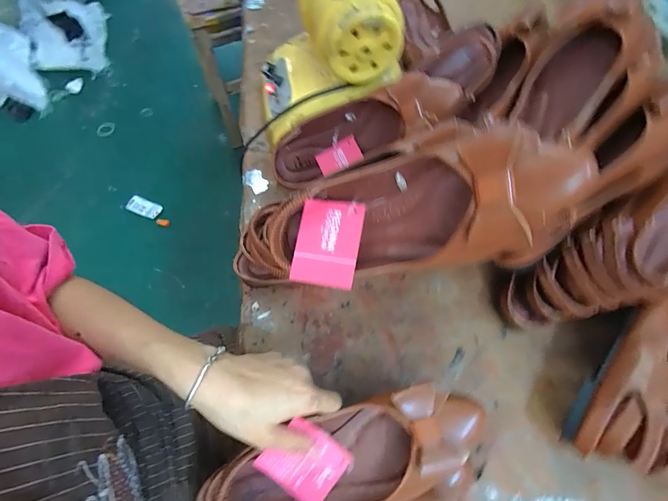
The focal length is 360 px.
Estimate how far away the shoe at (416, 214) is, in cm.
29.1
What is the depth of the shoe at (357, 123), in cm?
45.5
